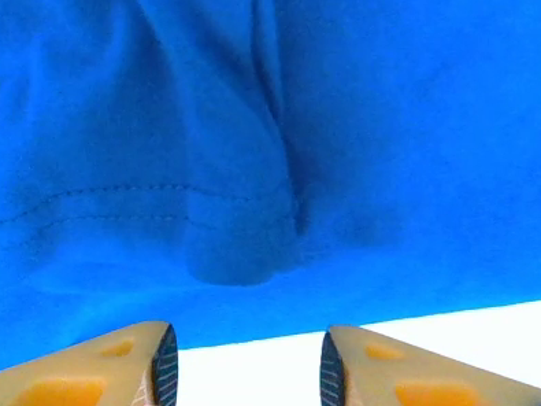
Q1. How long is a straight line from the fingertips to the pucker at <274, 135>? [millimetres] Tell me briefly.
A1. Approximately 39 millimetres.

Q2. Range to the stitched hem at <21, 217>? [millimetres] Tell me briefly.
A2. About 111 millimetres.

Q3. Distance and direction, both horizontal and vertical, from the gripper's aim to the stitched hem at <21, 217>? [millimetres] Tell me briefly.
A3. 47 millimetres left and 11 millimetres up.

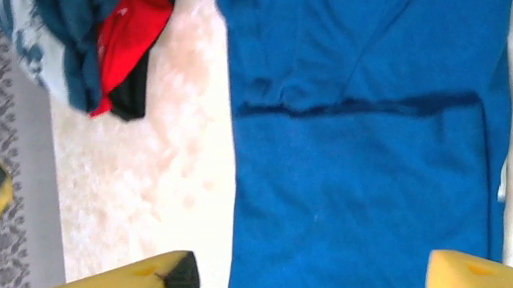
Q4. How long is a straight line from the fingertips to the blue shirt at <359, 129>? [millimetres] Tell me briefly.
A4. Approximately 191 millimetres.

